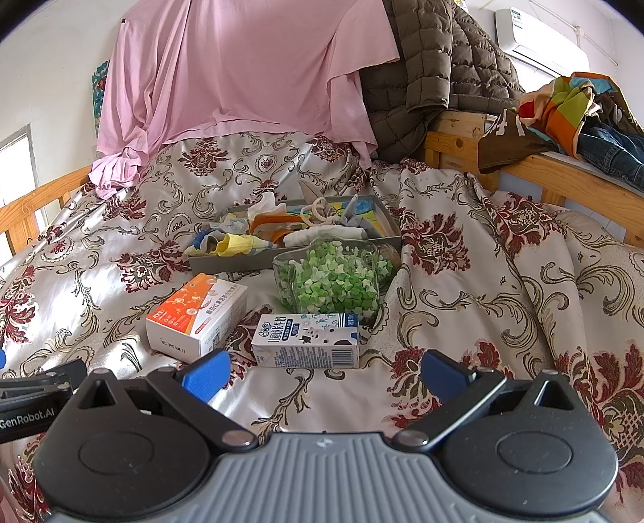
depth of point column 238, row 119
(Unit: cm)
approximately 85.8 centimetres
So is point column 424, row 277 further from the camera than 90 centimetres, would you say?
no
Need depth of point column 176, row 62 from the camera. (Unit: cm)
approximately 84.0 centimetres
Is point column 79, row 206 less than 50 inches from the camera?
yes
